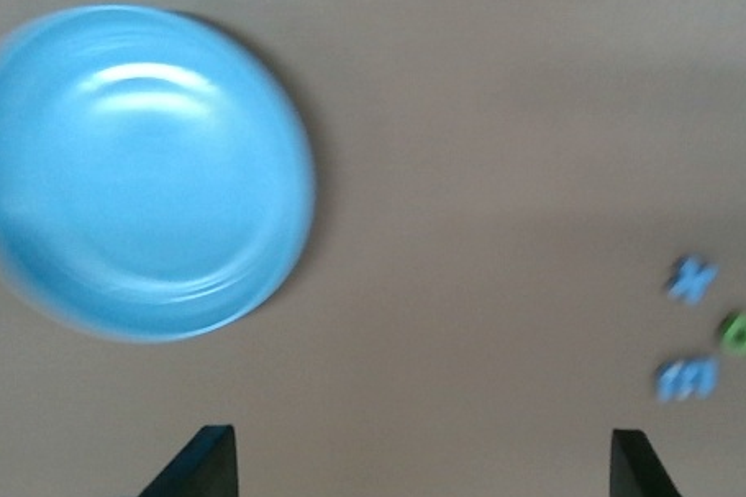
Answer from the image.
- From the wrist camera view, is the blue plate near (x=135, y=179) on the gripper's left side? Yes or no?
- Yes
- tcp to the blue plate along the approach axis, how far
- 23.0 centimetres
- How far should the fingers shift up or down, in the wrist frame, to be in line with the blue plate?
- 6.9 centimetres up
